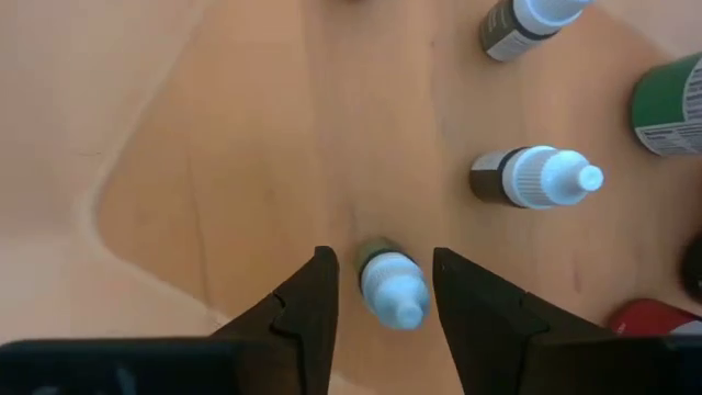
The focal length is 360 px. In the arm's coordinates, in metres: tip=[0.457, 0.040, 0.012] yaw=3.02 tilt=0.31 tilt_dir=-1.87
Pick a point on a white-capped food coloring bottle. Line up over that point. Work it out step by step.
White-capped food coloring bottle: pixel (392, 290)
Spot straight below the gripper: (386, 259)
Offset right in the picture ≈ -0.002 m
Offset up in the picture ≈ -0.004 m
Picture right, in the arm's axes = (cos(yaw), sin(yaw)) = (cos(3.02), sin(3.02)) = (-0.993, 0.121)
Picture up, in the arm's axes = (-sin(yaw), cos(yaw)) = (-0.121, -0.993)
Move = offset right × picture right + offset up × picture up = -0.002 × (-0.993, 0.121) + (-0.004) × (-0.121, -0.993) = (0.002, 0.004) m
Goal = tip + move = (0.457, 0.040) + (0.002, 0.004) = (0.459, 0.044) m
Length of the move = √(0.002² + 0.004²) = 0.004 m
Lined up to begin with (within 0.02 m)? 0.004 < 0.02, so yes
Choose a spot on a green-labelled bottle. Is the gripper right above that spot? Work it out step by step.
Green-labelled bottle: pixel (670, 104)
Spot straight below the gripper: (386, 259)
Offset right in the picture ≈ 0.100 m
Offset up in the picture ≈ 0.050 m
Picture right, in the arm's axes = (cos(yaw), sin(yaw)) = (cos(3.02), sin(3.02)) = (-0.993, 0.121)
Picture up, in the arm's axes = (-sin(yaw), cos(yaw)) = (-0.121, -0.993)
Move = offset right × picture right + offset up × picture up = 0.100 × (-0.993, 0.121) + 0.050 × (-0.121, -0.993) = (-0.105, -0.038) m
Goal = tip + move = (0.457, 0.040) + (-0.105, -0.038) = (0.352, 0.002) m
Length of the move = √((-0.105)² + (-0.038)²) = 0.112 m
Lined up (within 0.02 m)? 0.112 ≥ 0.02, so no
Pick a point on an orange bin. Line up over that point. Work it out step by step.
Orange bin: pixel (219, 165)
Spot straight below the gripper: (386, 259)
Offset right in the picture ≈ -0.055 m
Offset up in the picture ≈ 0.029 m
Picture right, in the arm's axes = (cos(yaw), sin(yaw)) = (cos(3.02), sin(3.02)) = (-0.993, 0.121)
Picture up, in the arm's axes = (-sin(yaw), cos(yaw)) = (-0.121, -0.993)
Move = offset right × picture right + offset up × picture up = -0.055 × (-0.993, 0.121) + 0.029 × (-0.121, -0.993) = (0.051, -0.035) m
Goal = tip + move = (0.457, 0.040) + (0.051, -0.035) = (0.508, 0.005) m
Length of the move = √(0.051² + (-0.035)²) = 0.062 m
Lined up to begin with (within 0.02 m)? 0.062 ≥ 0.02, so no
